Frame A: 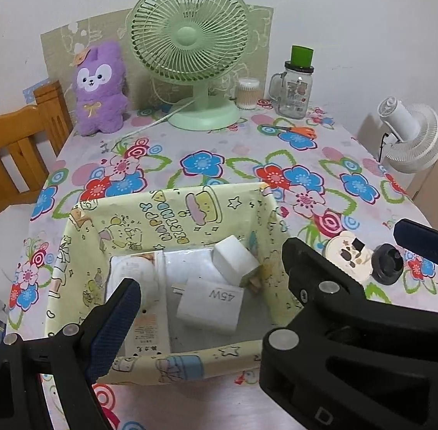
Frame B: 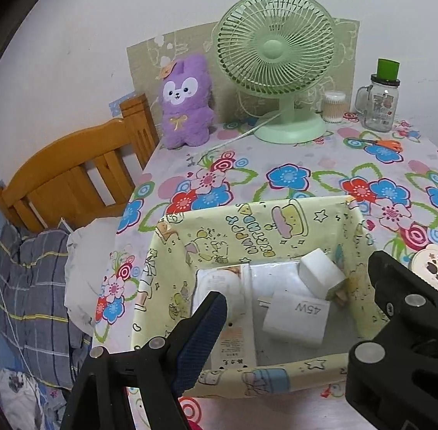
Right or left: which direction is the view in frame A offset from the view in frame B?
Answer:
right
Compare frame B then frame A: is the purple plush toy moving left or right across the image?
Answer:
left
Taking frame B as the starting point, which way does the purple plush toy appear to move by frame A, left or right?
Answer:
left
